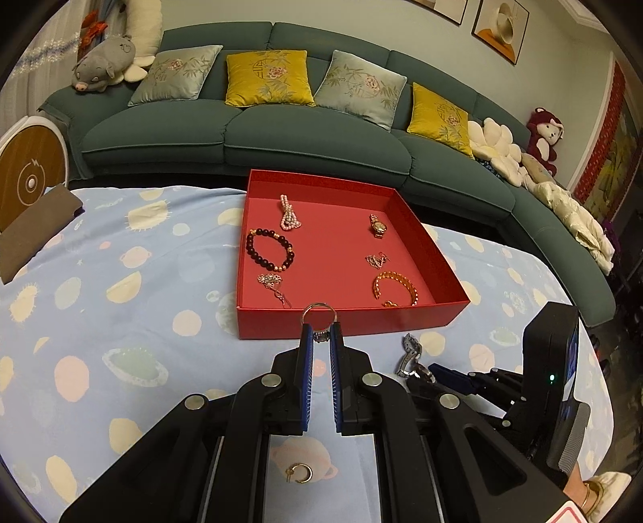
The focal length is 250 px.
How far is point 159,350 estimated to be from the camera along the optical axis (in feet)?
0.59

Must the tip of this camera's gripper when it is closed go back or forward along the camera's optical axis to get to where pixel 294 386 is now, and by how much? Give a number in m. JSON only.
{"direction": "back", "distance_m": 0.053}

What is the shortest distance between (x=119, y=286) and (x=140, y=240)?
0.09m

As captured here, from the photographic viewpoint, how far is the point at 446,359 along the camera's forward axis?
24.0cm

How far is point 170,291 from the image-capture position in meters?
0.22

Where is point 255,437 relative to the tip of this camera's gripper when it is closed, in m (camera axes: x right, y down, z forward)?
(-0.017, 0.008, -0.079)

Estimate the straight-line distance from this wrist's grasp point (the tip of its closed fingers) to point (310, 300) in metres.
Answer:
0.13

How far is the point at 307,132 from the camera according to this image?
78.0 cm

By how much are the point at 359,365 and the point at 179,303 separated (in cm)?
20.3

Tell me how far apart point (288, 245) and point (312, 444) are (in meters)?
0.22

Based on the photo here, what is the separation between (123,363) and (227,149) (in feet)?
2.59

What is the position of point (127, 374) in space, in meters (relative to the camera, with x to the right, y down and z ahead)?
(-0.169, 0.090, 0.152)

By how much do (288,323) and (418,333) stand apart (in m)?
0.15

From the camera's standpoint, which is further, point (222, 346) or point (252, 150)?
point (252, 150)

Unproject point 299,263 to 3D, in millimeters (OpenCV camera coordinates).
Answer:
(-27, -8, 291)

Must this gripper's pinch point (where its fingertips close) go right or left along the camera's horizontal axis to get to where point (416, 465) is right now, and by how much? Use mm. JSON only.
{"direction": "right", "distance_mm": 22}

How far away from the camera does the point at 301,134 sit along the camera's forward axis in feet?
2.53

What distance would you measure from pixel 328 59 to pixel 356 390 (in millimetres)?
1526

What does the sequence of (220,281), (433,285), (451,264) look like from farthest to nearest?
(451,264)
(433,285)
(220,281)

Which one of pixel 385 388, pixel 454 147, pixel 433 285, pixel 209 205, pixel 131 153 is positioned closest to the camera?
pixel 385 388

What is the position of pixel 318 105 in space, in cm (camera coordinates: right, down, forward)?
(-2.1, -80.6, 103.0)

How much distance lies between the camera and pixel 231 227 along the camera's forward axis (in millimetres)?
303

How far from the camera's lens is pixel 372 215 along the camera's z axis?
39.7cm

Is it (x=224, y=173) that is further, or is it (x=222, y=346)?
(x=224, y=173)

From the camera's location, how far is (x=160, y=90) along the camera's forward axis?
29.87 inches

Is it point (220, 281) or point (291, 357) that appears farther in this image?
point (220, 281)

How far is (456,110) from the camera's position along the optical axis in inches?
42.83
